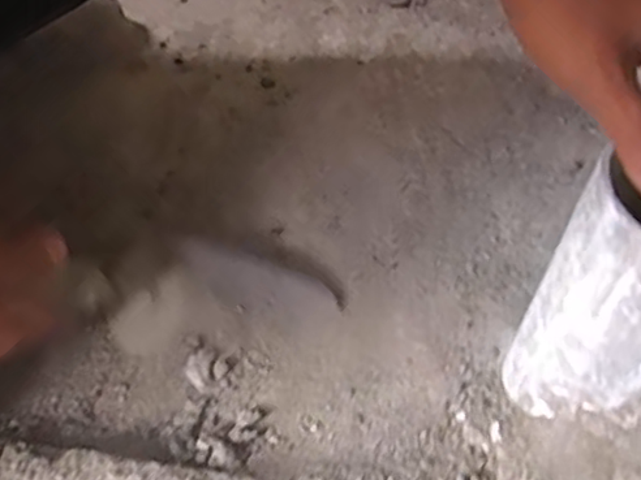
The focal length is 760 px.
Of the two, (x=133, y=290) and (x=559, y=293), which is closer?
(x=559, y=293)

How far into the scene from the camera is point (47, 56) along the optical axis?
598mm

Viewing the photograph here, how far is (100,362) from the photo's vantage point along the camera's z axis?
1.561 ft

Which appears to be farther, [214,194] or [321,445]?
[214,194]

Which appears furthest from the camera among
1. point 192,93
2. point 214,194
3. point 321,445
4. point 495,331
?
point 192,93

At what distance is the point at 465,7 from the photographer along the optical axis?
693 mm

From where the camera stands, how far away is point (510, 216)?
55.3cm

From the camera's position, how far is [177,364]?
18.85 inches

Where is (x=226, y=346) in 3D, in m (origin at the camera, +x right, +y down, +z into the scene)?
(-0.059, 0.067, 0.482)

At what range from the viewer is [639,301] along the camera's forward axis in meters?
0.322

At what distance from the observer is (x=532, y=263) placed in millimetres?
530

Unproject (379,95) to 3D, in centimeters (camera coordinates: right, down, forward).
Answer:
(4.9, -12.0, 62.8)

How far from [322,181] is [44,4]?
225mm

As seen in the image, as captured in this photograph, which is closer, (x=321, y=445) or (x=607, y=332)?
(x=607, y=332)

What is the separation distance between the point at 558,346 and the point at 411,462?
0.366ft

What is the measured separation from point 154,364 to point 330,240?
14.8 centimetres

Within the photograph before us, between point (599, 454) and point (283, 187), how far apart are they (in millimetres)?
288

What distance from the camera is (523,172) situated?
1.895 feet

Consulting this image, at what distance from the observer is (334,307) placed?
1.639 feet

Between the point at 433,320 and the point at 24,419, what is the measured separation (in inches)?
9.97

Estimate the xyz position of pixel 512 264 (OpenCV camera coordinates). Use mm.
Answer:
(135, 17, 528)

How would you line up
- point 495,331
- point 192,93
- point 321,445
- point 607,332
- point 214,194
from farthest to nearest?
1. point 192,93
2. point 214,194
3. point 495,331
4. point 321,445
5. point 607,332

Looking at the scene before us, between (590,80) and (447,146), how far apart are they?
1.057 feet
